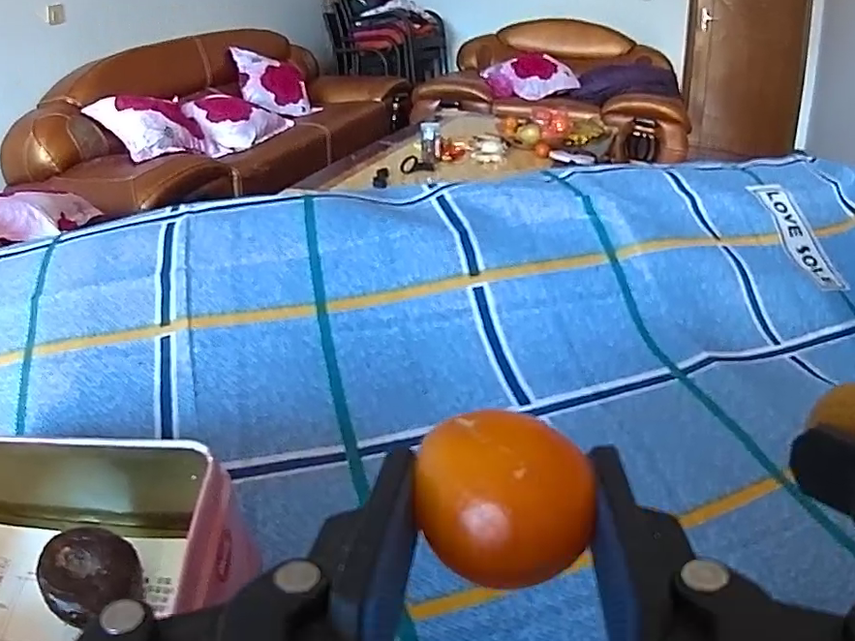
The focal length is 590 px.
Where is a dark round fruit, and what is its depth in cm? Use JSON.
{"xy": [90, 568], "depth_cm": 14.1}
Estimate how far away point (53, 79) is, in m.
1.84
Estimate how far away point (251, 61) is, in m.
2.61
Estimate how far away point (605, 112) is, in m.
2.94
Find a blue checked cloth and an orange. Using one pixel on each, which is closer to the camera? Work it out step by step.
Blue checked cloth: at (639, 306), depth ≈ 31.1 cm
Orange: at (504, 490), depth ≈ 9.9 cm
Compare the depths: 9.9 < 31.1
Closer to the camera: orange
